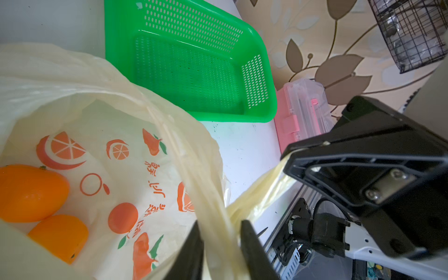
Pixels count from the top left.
the orange at (39, 188) forward distance from tips along the gripper's axis	8.4 cm.
the orange at (39, 188) L/R of the gripper	Left.
sideways move to the green basket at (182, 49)	Left by 10.6 cm.
jaw tips to the green basket forward along the gripper's pointing direction	40.4 cm.
